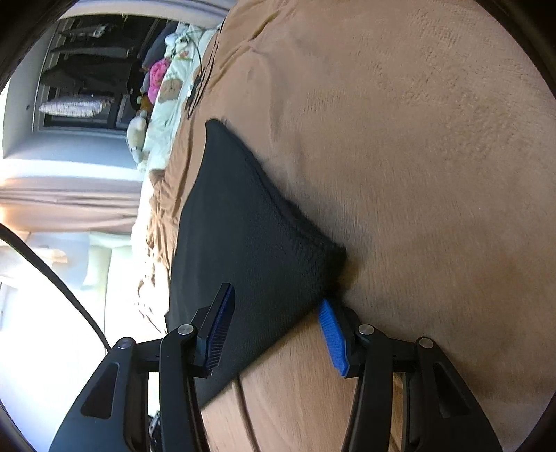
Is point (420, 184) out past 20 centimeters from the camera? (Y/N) N.
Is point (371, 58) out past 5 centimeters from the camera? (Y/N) Y.
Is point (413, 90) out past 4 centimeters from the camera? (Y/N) Y.
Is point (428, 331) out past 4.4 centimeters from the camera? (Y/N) Y.
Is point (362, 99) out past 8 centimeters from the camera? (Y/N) Y.
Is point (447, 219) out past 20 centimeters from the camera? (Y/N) N.
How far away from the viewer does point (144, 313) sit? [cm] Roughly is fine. 94
